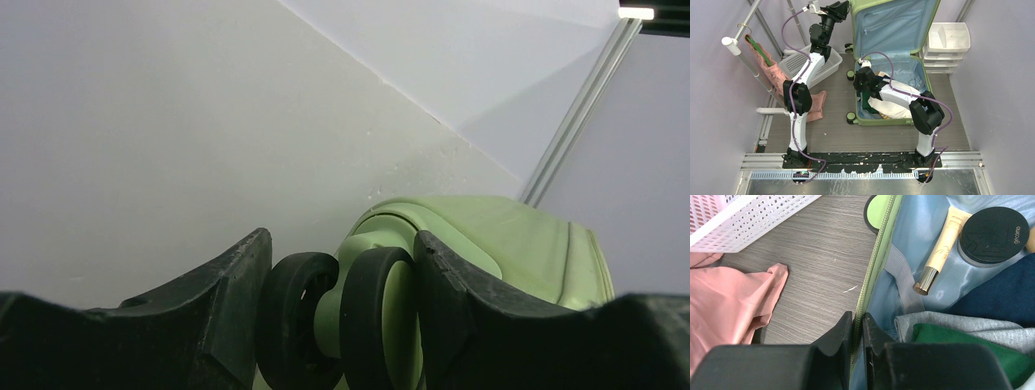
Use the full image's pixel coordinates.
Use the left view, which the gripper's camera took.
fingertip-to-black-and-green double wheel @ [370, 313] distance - 2.0 inches
